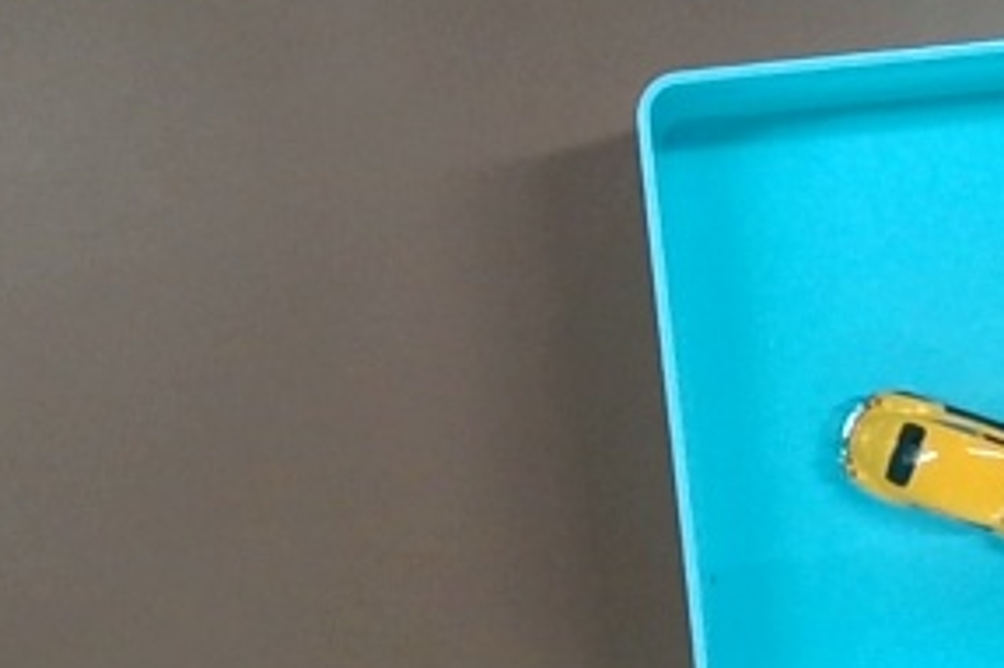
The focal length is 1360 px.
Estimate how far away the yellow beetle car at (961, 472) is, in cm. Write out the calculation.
True span: about 4.2 cm
Endpoints: (948, 514), (979, 418)
Span in the image = sqrt((979 - 948)^2 + (514 - 418)^2) = 101 px
Depth = focal length * true span / span in the image = 1360 * 4.2 / 101 = 56.6 cm
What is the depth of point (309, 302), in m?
0.572
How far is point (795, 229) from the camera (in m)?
0.580
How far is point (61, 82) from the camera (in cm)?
55.5
